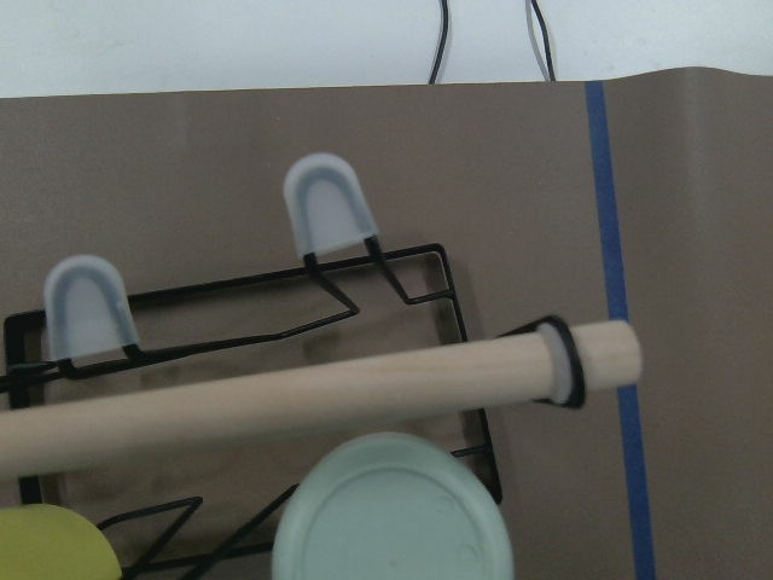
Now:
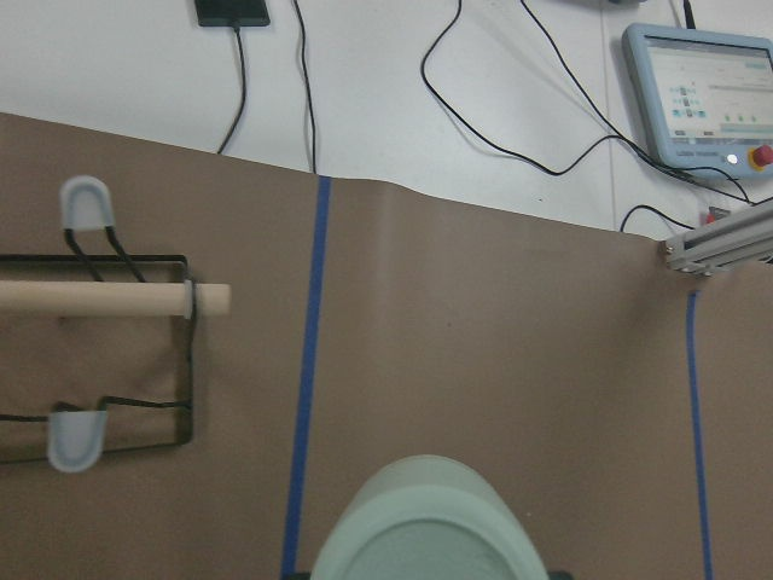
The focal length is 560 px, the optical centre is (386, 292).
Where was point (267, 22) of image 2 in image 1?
out of view
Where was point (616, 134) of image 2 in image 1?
out of view
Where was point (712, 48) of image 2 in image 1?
out of view
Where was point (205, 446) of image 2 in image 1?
[519, 498]
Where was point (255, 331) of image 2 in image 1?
hidden
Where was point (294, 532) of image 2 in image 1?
out of view
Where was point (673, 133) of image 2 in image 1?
out of view
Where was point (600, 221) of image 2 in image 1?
out of view
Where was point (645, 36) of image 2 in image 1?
out of view
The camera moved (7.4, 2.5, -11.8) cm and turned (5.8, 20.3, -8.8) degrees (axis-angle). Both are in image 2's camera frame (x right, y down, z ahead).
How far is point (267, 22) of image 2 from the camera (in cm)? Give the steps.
In image 1: out of view, so can't triangulate
Depth by eye: about 58.5 cm
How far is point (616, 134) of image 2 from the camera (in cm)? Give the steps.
In image 1: out of view, so can't triangulate
Depth by eye: about 74.2 cm
